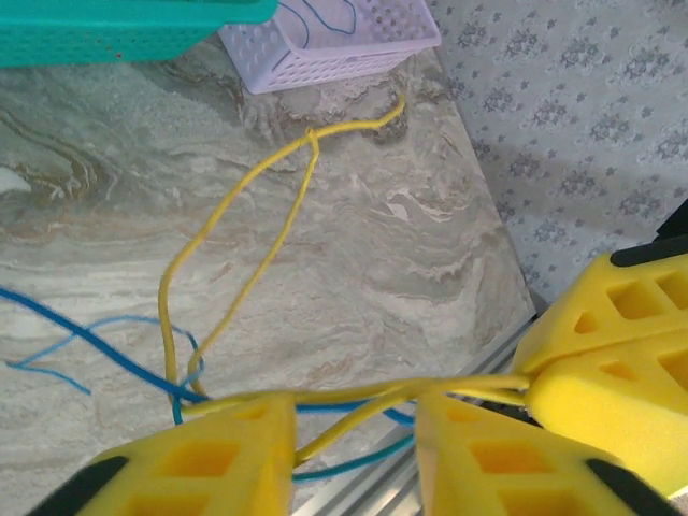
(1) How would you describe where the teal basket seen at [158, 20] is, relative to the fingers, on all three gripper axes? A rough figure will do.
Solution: My fingers reach the teal basket once I move 11 cm left, 9 cm up and 20 cm forward.
